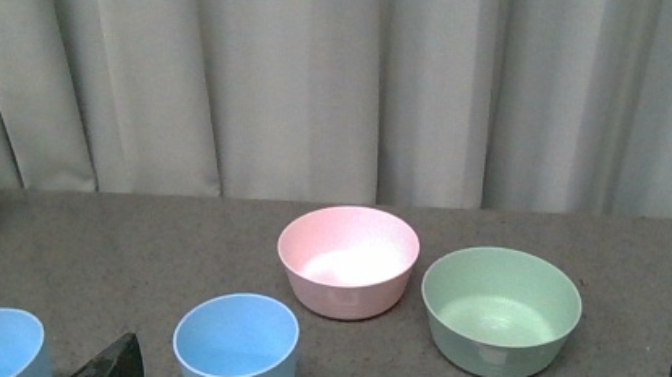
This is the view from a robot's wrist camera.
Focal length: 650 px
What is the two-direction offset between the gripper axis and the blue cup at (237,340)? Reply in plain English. It's 78 mm to the left and 225 mm down.
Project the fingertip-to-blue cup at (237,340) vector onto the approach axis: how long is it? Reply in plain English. Around 254 mm forward.
